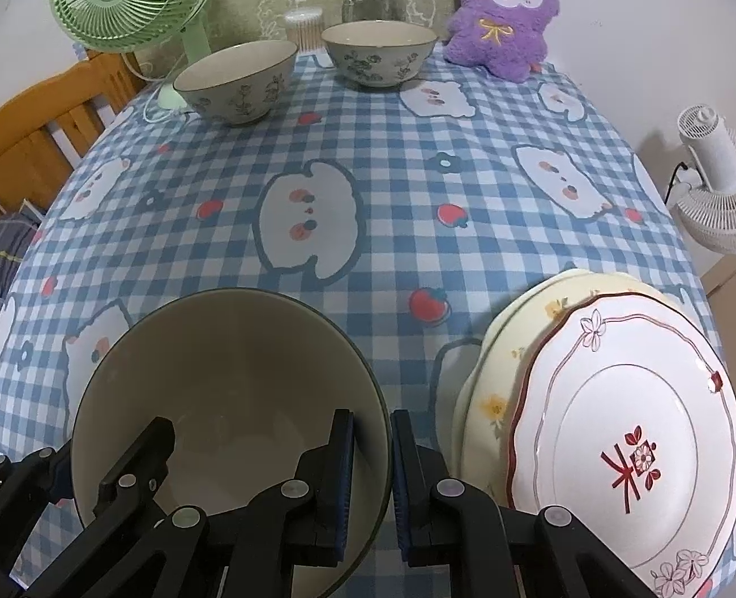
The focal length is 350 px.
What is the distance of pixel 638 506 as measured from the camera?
11.6 centimetres

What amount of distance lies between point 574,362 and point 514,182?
0.575 feet

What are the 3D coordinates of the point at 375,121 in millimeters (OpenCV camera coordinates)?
(7, -172, 307)

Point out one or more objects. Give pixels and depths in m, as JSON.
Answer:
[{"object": "large plain bowl", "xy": [224, 397], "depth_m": 0.147}]

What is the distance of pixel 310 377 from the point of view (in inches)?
5.17

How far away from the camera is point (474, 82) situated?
0.350 metres

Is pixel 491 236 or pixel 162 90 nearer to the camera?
pixel 491 236

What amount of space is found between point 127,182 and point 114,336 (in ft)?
0.608

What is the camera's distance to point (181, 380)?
5.42 inches

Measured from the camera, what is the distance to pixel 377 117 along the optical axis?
312 millimetres

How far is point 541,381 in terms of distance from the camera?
0.130 m

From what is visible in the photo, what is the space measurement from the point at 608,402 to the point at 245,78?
0.344m

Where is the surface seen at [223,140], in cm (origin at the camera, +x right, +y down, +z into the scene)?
(-14.3, -16.2, 30.4)

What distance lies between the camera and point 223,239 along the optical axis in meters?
0.235

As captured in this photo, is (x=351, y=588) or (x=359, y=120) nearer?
(x=351, y=588)

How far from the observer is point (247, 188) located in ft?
0.857

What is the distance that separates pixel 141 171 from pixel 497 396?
0.372 metres
